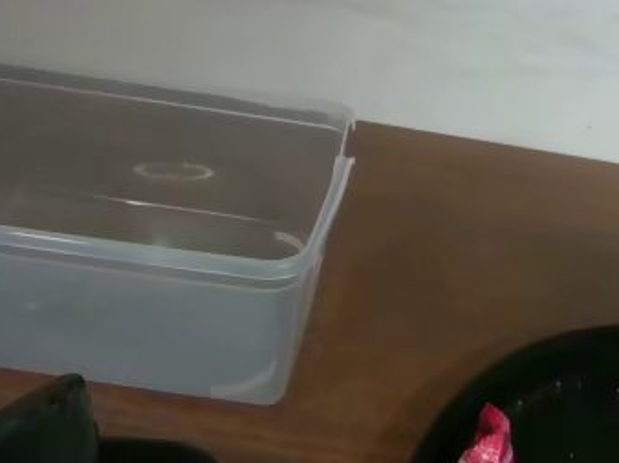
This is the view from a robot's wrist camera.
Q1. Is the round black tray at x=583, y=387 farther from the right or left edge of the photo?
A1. Left

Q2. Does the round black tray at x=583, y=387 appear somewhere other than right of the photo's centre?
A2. No

